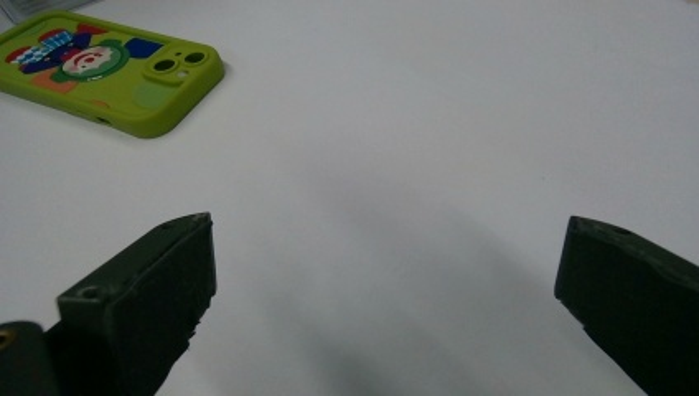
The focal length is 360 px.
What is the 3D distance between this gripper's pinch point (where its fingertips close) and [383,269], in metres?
0.04

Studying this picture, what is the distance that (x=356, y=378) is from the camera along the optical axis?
125 millimetres

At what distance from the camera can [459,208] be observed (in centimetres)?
16.5

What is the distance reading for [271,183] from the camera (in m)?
0.18

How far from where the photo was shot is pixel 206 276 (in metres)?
0.08

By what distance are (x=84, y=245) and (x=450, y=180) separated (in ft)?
0.56

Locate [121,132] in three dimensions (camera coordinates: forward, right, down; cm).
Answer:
(20.2, -12.9, -3.7)

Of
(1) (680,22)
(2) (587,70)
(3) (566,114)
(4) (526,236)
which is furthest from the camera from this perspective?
(1) (680,22)

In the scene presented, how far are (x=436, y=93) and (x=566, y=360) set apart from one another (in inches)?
5.93

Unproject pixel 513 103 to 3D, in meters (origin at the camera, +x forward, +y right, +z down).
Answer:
(0.207, 0.095, -0.055)

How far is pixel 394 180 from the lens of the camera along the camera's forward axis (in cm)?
17.6

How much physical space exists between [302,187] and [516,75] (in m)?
0.15

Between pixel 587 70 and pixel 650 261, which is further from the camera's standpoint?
pixel 587 70

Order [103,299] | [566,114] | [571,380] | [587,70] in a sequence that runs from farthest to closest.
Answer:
[587,70] > [566,114] > [571,380] > [103,299]

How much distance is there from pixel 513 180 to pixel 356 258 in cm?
8.6

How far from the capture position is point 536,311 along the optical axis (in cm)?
13.7

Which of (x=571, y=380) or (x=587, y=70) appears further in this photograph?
(x=587, y=70)

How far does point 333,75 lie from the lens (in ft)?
0.74

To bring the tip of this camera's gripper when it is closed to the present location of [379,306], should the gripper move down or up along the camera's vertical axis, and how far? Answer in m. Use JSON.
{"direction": "down", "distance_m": 0.036}

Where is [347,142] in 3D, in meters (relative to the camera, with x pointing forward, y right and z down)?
(0.191, -0.001, -0.029)

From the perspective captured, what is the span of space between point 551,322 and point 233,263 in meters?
0.13

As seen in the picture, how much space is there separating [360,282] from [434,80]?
0.458 ft

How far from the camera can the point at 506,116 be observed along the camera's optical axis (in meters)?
0.20

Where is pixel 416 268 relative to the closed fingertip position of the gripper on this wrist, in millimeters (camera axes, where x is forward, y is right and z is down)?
(36, 19, 23)

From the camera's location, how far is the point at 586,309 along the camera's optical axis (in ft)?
0.26

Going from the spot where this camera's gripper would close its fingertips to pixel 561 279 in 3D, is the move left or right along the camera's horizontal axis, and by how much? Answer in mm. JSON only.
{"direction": "right", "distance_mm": 42}
